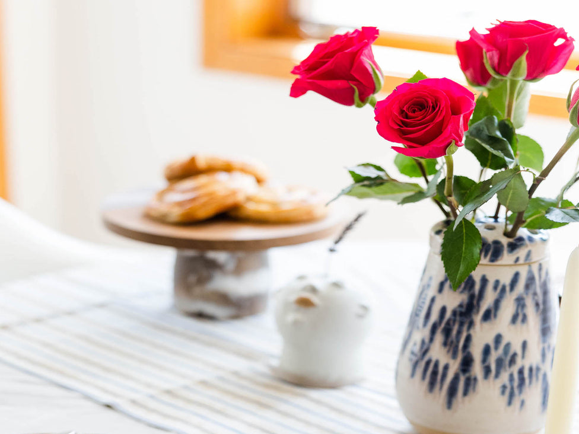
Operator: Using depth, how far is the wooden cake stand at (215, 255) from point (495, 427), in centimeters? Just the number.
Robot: 40.8
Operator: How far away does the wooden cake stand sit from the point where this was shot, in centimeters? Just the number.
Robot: 132.8
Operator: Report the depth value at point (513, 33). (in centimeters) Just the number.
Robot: 93.9
